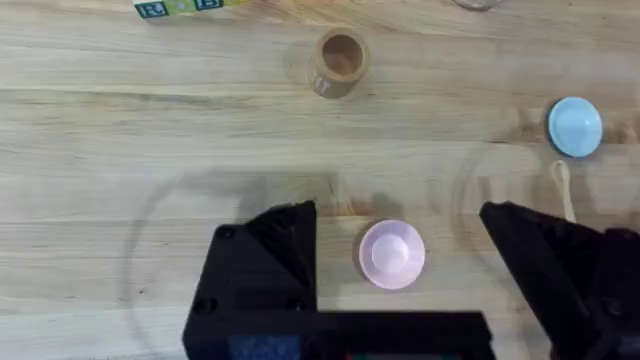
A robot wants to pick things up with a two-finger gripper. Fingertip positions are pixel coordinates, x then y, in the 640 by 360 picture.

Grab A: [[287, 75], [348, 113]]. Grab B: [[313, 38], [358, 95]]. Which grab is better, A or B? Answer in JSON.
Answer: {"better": "B", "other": "slips"}

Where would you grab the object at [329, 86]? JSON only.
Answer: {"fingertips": [[305, 47], [367, 84]]}

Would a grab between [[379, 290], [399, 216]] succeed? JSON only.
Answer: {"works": true}

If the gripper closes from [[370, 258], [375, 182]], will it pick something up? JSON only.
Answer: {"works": false, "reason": "finger_hits_object"}

